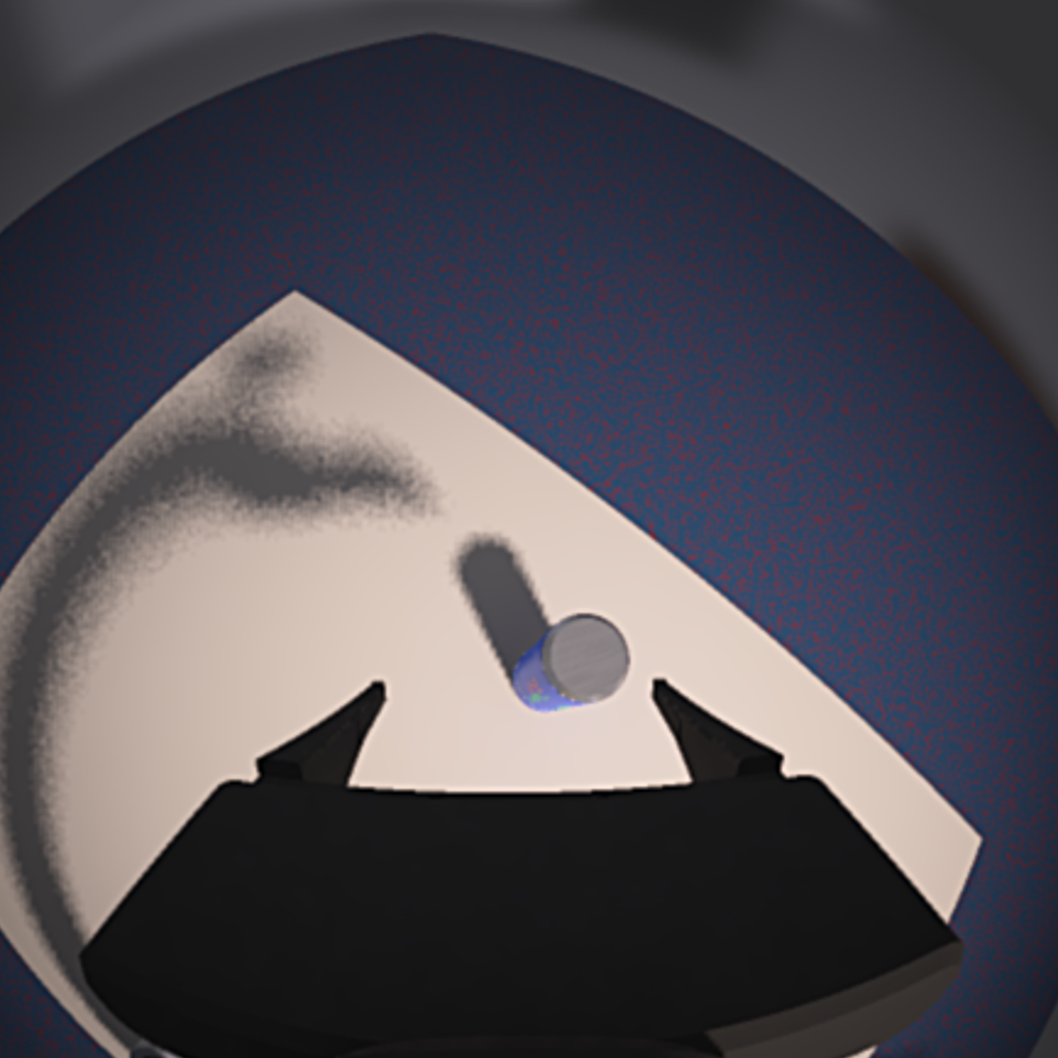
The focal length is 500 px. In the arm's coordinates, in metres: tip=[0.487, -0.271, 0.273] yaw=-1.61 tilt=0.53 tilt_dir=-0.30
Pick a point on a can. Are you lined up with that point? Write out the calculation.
Can: at (572, 665)
Where the gripper would land: (477, 713)
Gap right in the image ≈ 0.044 m
Gap up in the image ≈ 0.023 m
Image right, in the arm's axes = (cos(yaw), sin(yaw)) = (cos(-1.61), sin(-1.61)) = (-0.039, -0.999)
Image up, in the arm's axes = (-sin(yaw), cos(yaw)) = (0.999, -0.039)
Move = gap right × image right + gap up × image up = 0.044 × (-0.039, -0.999) + 0.023 × (0.999, -0.039) = (0.021, -0.045) m
Target = tip + move = (0.487, -0.271) + (0.021, -0.045) = (0.508, -0.316) m
Distance to move = √(0.021² + (-0.045)²) = 0.050 m
Lined up (within 0.02 m)? 0.050 ≥ 0.02, so no
